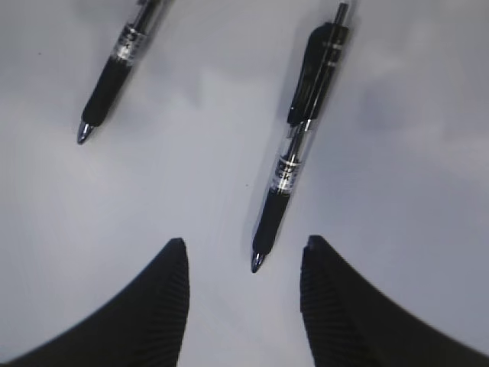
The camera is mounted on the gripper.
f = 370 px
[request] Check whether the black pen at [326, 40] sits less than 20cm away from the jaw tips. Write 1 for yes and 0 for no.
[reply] 1
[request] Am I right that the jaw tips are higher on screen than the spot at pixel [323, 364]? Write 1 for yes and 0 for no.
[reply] 1
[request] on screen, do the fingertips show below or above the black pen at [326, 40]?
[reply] below
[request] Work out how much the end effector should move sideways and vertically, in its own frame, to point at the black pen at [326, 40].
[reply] 3.9cm to the right, 5.6cm up
